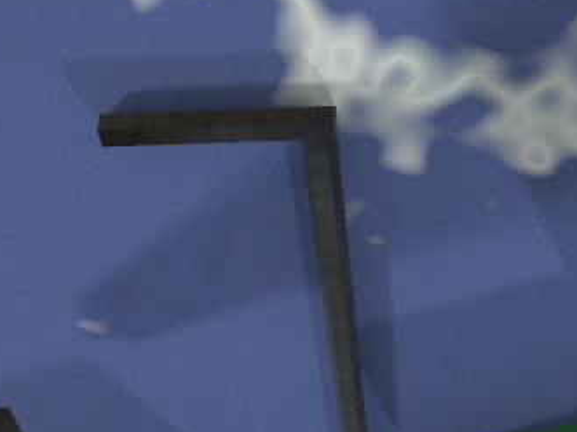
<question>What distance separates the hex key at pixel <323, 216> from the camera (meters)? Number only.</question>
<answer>0.093</answer>
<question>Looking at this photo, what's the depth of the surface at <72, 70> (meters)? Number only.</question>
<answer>0.089</answer>
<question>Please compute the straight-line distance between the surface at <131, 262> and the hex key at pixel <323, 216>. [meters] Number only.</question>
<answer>0.030</answer>
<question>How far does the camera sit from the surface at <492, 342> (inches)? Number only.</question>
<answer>4.3</answer>
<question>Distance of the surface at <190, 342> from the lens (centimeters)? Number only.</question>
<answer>11.6</answer>
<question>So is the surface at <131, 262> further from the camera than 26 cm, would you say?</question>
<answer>no</answer>
